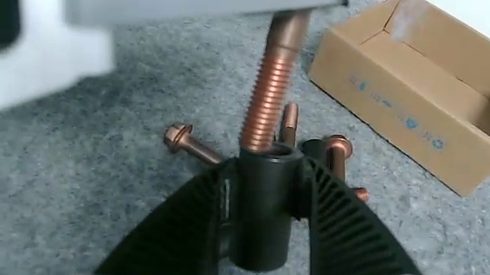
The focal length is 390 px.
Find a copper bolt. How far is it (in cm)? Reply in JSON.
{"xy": [177, 138], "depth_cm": 23.2}
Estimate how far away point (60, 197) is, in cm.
19.7
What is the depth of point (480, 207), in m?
0.28
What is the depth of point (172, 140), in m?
0.23
